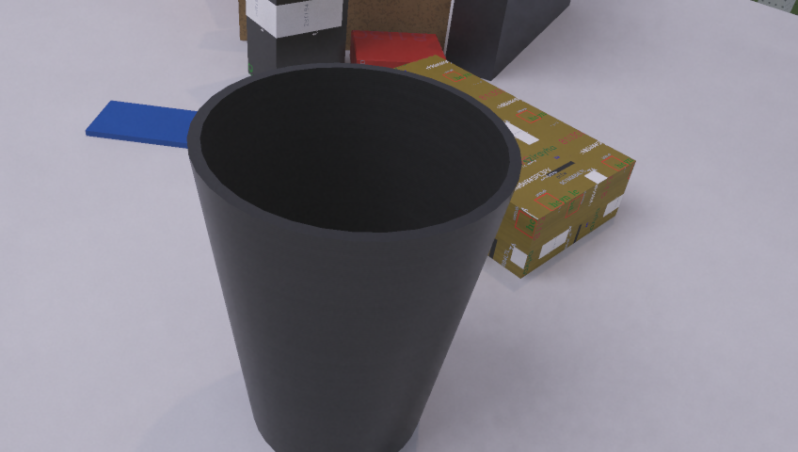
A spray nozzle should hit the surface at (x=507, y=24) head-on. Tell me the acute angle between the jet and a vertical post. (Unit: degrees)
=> 89°
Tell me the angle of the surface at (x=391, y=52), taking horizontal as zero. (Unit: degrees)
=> 0°
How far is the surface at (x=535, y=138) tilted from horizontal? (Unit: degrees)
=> 0°
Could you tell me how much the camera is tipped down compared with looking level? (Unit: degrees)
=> 38°
